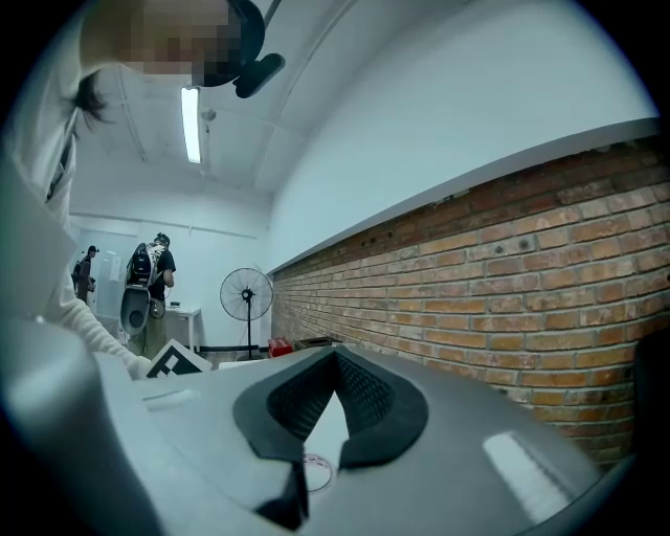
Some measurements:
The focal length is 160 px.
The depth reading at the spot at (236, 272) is 2.38 m.
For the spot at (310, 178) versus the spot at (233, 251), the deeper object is the spot at (233, 251).
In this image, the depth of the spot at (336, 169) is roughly 1.09 m.
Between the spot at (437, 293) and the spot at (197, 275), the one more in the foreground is the spot at (437, 293).
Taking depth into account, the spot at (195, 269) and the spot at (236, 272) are 0.99 m apart.
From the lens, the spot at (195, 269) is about 2.42 m away.
